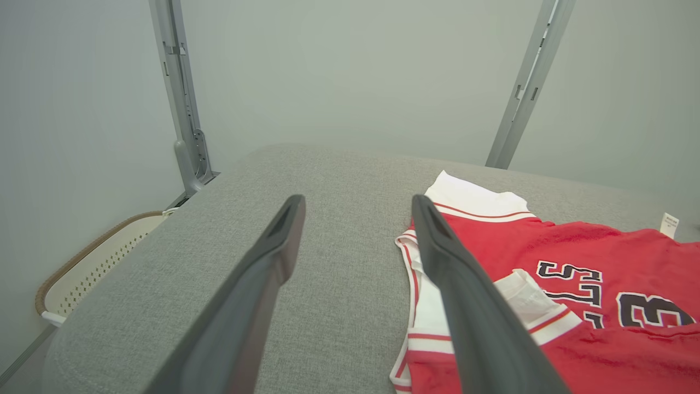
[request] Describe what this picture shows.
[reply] A gripper's two dark fingers reach over a grey fabric-covered table with a red and white jersey lying on the right and a light-colored basket at the left.
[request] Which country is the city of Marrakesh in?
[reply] Morocco
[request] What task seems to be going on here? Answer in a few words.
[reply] Handling or folding a jersey
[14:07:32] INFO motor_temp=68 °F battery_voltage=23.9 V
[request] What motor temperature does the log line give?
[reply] The log line gives a motor temperature of 68 °F.
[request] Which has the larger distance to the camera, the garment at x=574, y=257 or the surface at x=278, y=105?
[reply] The surface at x=278, y=105
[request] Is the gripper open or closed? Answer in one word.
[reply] Open
